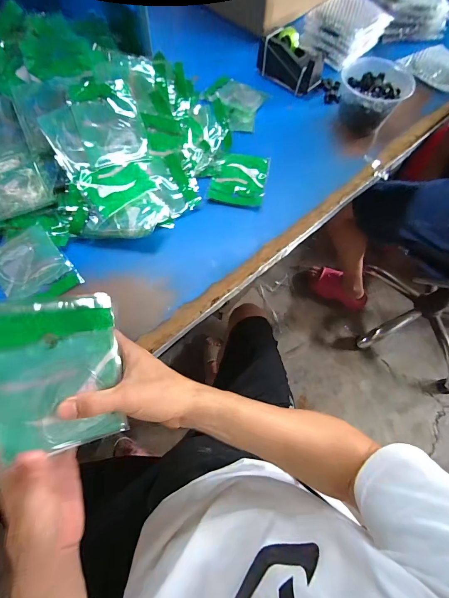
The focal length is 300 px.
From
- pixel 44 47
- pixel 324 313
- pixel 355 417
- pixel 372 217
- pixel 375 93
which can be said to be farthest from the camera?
pixel 324 313

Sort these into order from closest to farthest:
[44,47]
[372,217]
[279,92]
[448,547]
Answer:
[448,547], [44,47], [279,92], [372,217]

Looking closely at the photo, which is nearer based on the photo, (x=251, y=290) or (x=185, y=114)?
(x=185, y=114)

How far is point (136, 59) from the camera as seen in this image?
514 millimetres

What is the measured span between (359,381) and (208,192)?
95.8cm

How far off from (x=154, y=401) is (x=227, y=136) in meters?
0.513

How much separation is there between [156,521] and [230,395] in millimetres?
244

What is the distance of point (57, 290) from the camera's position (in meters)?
0.462

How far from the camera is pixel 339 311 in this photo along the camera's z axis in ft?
4.009

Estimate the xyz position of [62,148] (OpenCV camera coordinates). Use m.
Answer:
(-0.259, -0.241, 0.473)

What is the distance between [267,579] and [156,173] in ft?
1.804

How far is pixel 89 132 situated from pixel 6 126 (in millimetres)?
125

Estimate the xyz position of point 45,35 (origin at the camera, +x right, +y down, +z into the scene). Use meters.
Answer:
(-0.283, -0.419, 0.470)

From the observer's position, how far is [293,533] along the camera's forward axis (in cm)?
30.4

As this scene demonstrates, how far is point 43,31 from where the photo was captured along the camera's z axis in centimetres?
47.0

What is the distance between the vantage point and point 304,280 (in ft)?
4.214

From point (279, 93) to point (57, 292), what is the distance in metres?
0.643

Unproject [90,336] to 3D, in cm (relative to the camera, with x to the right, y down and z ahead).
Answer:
(-12.9, 3.6, 28.6)

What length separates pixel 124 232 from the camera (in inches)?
18.46

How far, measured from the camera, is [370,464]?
307mm

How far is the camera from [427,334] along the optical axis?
126.9 cm

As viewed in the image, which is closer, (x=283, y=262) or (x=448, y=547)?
(x=448, y=547)

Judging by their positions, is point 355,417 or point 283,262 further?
point 283,262
